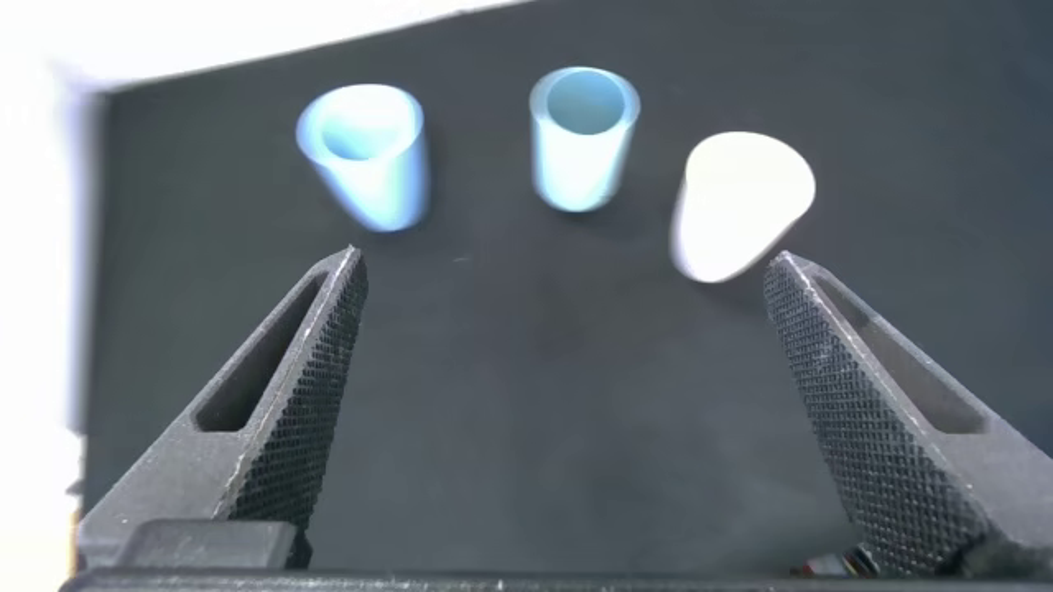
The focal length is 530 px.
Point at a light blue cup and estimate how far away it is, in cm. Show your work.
Position in the image: (359, 129)
Edges: (355, 85), (371, 229)
Apparent size = √((371 − 355)² + (229 − 85)²) = 145 px
True size ≈ 11.3 cm
Depth = focal length × true size ÷ apparent size = 530 × 11.3 ÷ 145 = 41.3 cm
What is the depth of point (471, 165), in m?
0.494
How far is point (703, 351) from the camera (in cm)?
40.1
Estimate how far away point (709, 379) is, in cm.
39.1
